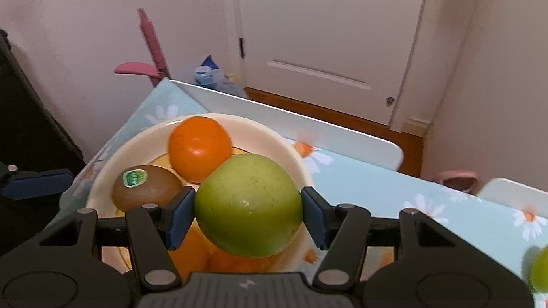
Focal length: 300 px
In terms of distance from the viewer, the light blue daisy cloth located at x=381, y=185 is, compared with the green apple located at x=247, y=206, farther.
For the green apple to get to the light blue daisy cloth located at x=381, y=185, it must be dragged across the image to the right.
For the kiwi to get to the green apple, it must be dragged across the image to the right.
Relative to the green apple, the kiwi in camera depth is farther.
